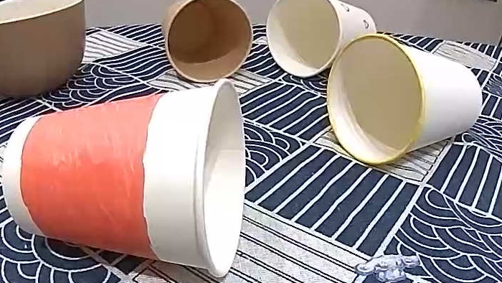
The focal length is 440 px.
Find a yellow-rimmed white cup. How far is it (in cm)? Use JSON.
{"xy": [394, 99], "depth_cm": 24.3}
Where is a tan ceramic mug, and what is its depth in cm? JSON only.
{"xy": [28, 41], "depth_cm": 25.9}
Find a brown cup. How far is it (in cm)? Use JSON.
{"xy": [207, 31], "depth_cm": 34.7}
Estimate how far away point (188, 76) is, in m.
0.331
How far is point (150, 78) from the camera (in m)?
0.337
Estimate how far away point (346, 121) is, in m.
0.273
